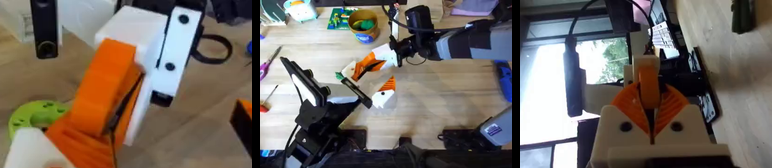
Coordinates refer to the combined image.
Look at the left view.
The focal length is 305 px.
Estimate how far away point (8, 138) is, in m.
0.39
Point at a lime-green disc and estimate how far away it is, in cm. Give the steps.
Pixel: (37, 117)
Edges: (8, 124), (68, 104)
Apparent size = √((68 - 8)² + (124 - 104)²) = 63 px
Actual size ≈ 8.8 cm
Distance = focal length × actual size / apparent size = 305 × 8.8 / 63 = 42.6 cm
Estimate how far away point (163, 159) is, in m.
0.40
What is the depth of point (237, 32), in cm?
77.6
